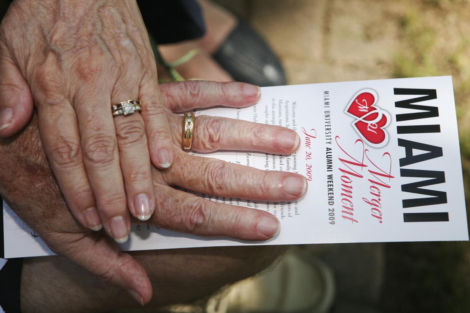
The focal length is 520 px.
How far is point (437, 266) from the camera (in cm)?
55.3
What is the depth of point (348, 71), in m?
0.604
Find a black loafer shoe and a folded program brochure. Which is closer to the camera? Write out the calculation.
Black loafer shoe: at (250, 58), depth ~ 57.4 cm
Folded program brochure: at (342, 168), depth ~ 33.8 cm
Compare the depths: 33.8 < 57.4
Closer to the camera: folded program brochure
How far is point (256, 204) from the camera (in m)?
0.345
